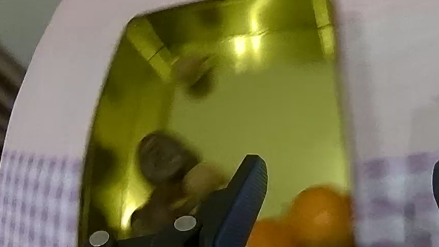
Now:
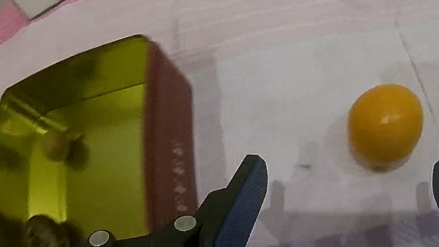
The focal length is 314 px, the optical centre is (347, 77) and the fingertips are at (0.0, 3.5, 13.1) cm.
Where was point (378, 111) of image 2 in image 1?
out of view
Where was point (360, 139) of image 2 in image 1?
out of view
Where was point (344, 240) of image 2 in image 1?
out of view
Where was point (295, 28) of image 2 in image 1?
[419, 6]
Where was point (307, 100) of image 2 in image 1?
[434, 55]
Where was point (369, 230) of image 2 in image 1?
out of view
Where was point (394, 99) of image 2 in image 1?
out of view
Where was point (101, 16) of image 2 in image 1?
out of view
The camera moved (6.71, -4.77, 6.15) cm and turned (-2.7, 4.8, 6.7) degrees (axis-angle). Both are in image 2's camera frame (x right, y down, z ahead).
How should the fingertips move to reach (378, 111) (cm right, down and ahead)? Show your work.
In image 1: out of view, so can't triangulate
Estimated depth ~ 13.8 cm
Right of the camera = (x - centre x) * depth / focal length = (378 - 347) * 13.8 / 314 = 1.4 cm
Down from the camera = (y - centre y) * depth / focal length = (111 - 77) * 13.8 / 314 = 1.5 cm
Offset = (right, down, depth) - fingertips = (1.4, 1.5, 13.8) - (0.0, 3.5, 13.1) = (1.4, -2.0, 0.7) cm
Between the fingers? maybe
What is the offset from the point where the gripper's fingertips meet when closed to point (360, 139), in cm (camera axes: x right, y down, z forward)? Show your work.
In image 1: out of view, so can't triangulate
Estimated depth ~ 13.9 cm
Right of the camera = (x - centre x) * depth / focal length = (360 - 347) * 13.9 / 314 = 0.6 cm
Down from the camera = (y - centre y) * depth / focal length = (139 - 77) * 13.9 / 314 = 2.7 cm
Offset = (right, down, depth) - fingertips = (0.6, 2.7, 13.9) - (0.0, 3.5, 13.1) = (0.6, -0.8, 0.8) cm
Between the fingers? maybe
